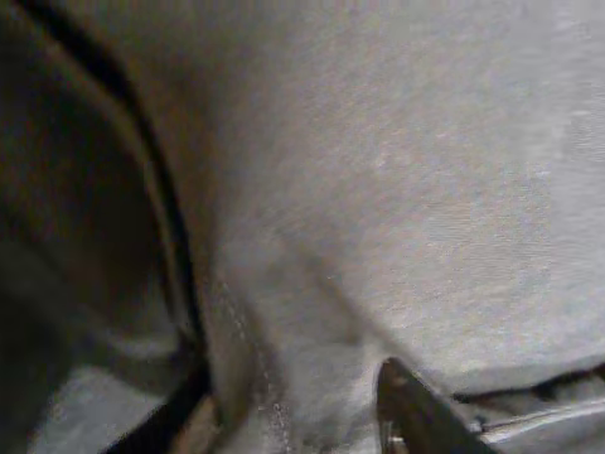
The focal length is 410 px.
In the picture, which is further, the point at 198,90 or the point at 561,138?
the point at 561,138

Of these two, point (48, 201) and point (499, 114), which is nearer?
point (48, 201)

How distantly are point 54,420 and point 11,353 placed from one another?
2.0cm

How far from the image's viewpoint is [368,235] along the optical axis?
0.365 ft

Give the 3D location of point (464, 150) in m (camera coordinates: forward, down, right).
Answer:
(0.111, -0.021, 0.045)

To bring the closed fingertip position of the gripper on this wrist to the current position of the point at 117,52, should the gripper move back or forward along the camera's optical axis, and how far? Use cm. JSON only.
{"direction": "back", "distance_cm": 1.7}

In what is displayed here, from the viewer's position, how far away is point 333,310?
0.12 meters

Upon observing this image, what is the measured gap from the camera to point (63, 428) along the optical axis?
9.8cm

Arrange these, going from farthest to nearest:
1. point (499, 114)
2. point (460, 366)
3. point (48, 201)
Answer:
point (460, 366) > point (499, 114) > point (48, 201)

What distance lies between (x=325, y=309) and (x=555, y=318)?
0.303ft

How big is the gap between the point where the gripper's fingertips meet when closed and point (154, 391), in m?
0.04

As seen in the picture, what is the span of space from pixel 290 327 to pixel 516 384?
99 mm

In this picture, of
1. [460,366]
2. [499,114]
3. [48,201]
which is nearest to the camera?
[48,201]

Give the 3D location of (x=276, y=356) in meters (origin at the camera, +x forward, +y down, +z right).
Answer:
(0.112, 0.035, -0.007)

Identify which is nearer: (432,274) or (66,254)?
(66,254)

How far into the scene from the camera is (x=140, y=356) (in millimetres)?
98

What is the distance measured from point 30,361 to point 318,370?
0.07 metres

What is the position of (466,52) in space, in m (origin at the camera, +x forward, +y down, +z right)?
(0.102, -0.044, 0.042)

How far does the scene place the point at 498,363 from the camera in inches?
5.72

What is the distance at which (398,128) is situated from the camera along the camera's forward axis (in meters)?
0.10

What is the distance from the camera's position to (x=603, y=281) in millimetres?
148

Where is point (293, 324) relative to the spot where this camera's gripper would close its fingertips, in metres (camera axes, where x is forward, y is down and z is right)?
(0.016, -0.007, -0.004)

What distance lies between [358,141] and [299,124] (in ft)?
0.05

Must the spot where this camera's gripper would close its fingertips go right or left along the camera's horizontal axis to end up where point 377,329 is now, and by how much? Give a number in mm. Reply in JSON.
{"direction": "right", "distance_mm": 22}

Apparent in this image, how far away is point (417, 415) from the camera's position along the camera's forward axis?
0.06m

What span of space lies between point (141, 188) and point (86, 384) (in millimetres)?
49

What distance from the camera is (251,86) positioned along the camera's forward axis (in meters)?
0.09
